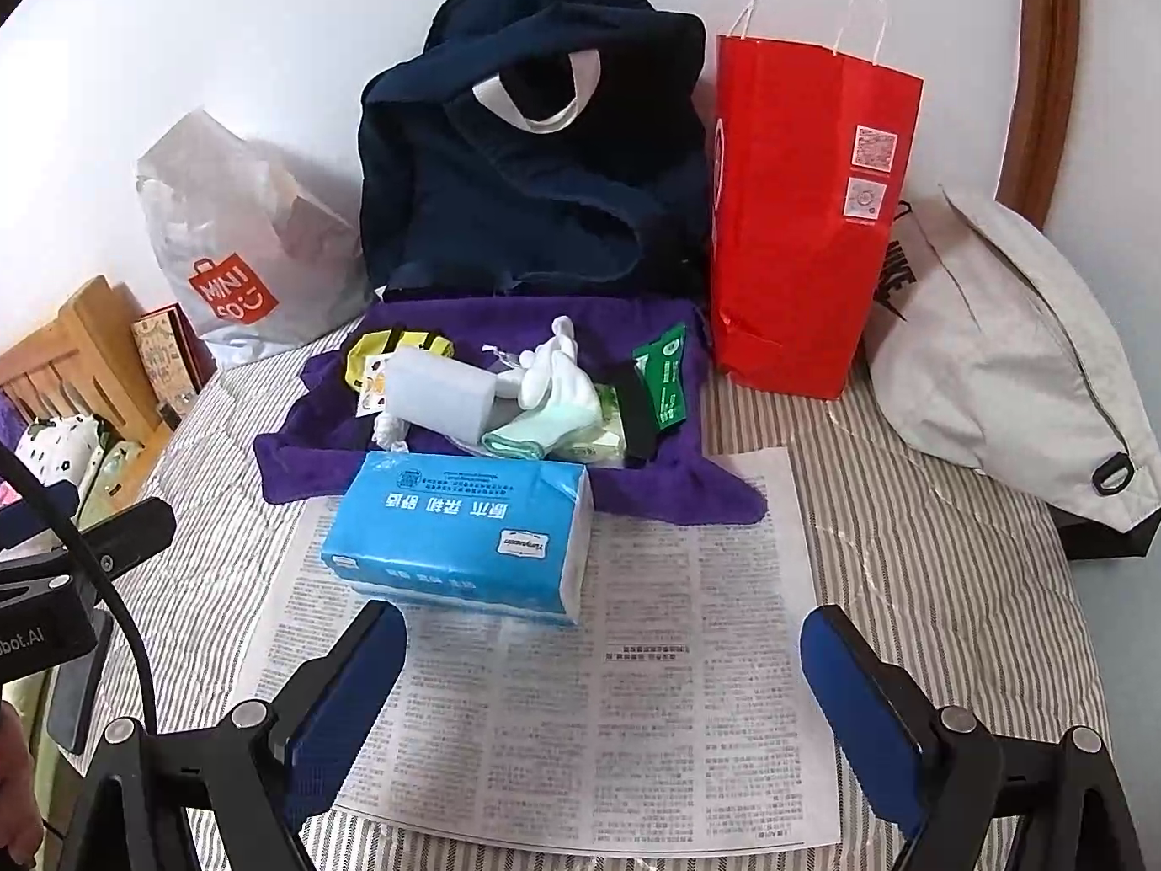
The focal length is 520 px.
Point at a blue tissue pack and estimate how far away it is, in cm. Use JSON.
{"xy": [492, 536], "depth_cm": 27.8}
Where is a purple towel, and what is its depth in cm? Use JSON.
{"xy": [315, 456], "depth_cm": 36.4}
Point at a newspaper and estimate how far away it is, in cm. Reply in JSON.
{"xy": [666, 725], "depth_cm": 25.7}
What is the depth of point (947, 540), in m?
0.316
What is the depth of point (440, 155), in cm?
46.0
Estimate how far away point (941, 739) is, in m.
0.062
